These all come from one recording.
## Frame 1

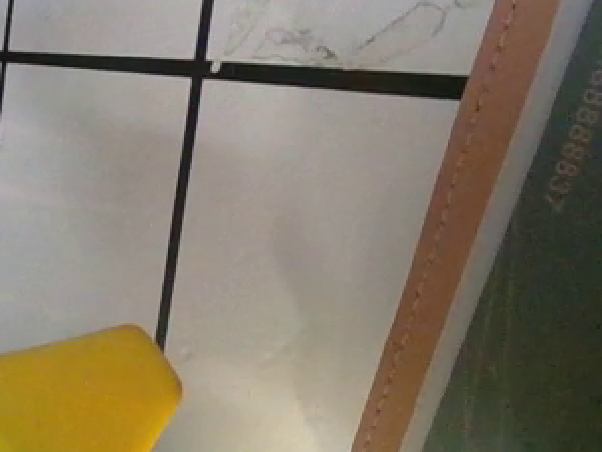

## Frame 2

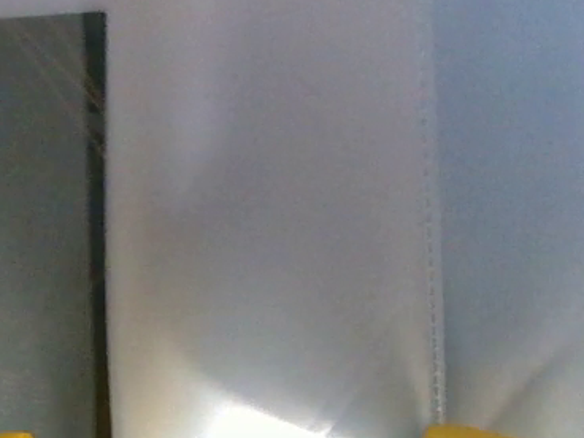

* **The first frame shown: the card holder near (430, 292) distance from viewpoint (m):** 0.124
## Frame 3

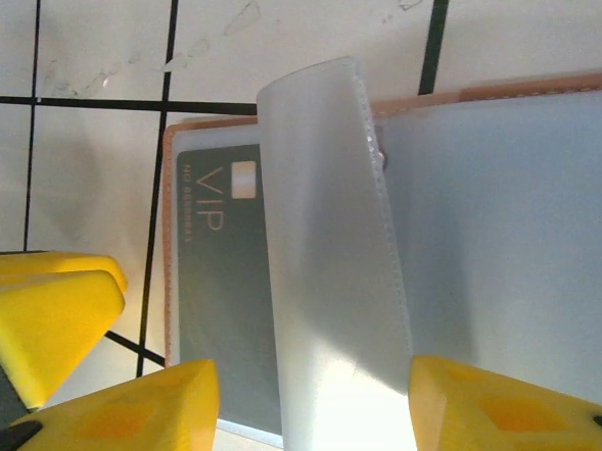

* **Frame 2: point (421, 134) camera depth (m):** 0.089
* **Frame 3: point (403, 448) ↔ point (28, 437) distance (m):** 0.077
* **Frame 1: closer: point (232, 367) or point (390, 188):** point (390, 188)
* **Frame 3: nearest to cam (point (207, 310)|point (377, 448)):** point (377, 448)
